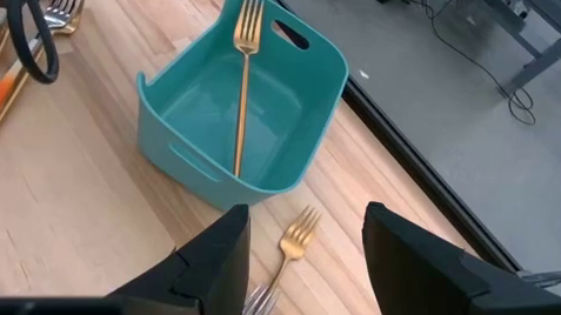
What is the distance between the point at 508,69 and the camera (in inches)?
107.60

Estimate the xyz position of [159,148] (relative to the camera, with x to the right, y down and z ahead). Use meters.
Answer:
(-0.095, -0.007, 0.298)

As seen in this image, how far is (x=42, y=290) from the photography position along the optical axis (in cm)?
25.6

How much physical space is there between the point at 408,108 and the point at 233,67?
1754 millimetres

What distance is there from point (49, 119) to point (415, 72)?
219.8cm

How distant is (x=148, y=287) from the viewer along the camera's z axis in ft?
0.20

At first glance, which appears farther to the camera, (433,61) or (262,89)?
(433,61)

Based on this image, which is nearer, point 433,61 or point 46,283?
point 46,283

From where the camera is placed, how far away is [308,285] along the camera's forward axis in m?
0.34

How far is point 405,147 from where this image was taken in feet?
1.52

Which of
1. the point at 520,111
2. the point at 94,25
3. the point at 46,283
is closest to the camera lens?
the point at 46,283

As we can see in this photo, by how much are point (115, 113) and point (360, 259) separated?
271 millimetres

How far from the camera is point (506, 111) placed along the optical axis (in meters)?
2.45

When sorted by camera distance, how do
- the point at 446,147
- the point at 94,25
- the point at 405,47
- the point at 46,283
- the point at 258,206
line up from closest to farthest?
1. the point at 46,283
2. the point at 258,206
3. the point at 94,25
4. the point at 446,147
5. the point at 405,47

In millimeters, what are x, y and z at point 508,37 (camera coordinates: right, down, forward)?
(1808, -955, 3012)

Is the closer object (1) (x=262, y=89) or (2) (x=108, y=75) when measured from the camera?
(2) (x=108, y=75)

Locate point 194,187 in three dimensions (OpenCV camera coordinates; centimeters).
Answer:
(-7.2, 2.5, 31.8)

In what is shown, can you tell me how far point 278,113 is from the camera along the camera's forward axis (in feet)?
1.39

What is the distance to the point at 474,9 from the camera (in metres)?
2.96

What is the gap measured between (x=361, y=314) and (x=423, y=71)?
2.18 metres

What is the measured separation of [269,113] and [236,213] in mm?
329

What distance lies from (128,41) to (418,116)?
1.85 m

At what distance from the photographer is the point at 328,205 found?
0.39 meters
